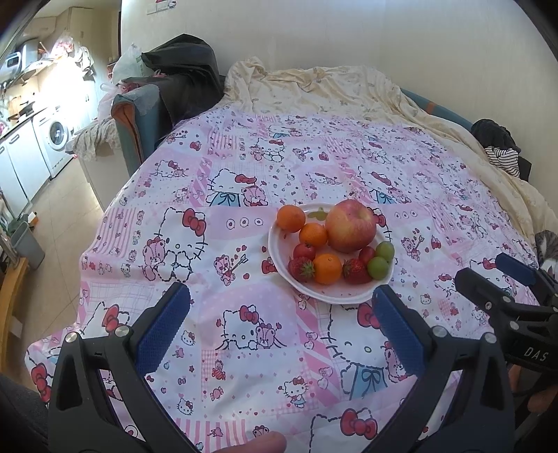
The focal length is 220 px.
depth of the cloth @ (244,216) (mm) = 347
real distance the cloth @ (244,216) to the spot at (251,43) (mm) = 1450
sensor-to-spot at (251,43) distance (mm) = 1086
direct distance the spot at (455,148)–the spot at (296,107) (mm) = 782
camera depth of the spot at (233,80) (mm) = 1074
